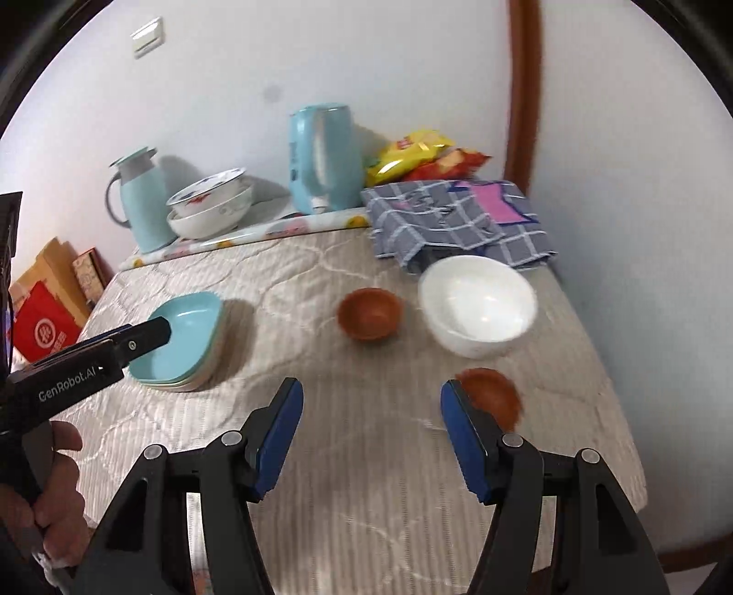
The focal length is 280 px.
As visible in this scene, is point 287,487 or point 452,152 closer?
point 287,487

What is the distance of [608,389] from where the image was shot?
0.784 ft

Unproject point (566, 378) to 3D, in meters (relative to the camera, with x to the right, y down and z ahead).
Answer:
(0.217, 0.074, 0.256)

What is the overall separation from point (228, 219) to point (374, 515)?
0.505 meters

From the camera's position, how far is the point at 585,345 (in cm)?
28.2

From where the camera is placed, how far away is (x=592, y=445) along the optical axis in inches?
7.91

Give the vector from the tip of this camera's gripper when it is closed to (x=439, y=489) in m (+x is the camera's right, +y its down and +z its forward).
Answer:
(0.055, 0.114, 0.073)

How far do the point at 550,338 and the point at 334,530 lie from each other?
12.29 inches

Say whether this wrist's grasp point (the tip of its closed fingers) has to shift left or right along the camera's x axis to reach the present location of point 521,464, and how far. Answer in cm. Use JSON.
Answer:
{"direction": "right", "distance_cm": 4.1}

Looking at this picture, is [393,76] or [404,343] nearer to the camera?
[404,343]

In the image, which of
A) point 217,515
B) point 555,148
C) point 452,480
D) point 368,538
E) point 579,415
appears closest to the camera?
point 217,515

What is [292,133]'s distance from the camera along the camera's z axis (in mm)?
403

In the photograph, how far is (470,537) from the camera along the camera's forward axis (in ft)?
0.556

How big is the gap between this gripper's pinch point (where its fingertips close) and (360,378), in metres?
0.155

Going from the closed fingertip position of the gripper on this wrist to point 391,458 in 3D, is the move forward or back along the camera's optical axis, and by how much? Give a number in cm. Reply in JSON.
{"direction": "forward", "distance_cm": 9.5}

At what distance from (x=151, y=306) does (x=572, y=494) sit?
556 mm

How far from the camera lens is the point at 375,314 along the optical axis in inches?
12.67

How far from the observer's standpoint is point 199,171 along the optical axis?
51.2cm

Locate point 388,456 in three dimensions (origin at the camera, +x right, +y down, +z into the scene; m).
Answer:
(0.013, 0.127, 0.226)

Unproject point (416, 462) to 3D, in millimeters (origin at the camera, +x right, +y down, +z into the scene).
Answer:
(38, 131, 221)

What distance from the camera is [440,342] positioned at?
11.93 inches

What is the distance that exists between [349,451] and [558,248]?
55.8 centimetres

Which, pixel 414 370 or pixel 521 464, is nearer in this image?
pixel 521 464

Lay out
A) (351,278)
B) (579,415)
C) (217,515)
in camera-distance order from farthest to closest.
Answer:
(351,278)
(579,415)
(217,515)

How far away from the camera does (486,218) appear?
38.9 cm

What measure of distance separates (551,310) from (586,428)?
166 millimetres

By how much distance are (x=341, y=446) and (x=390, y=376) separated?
86mm
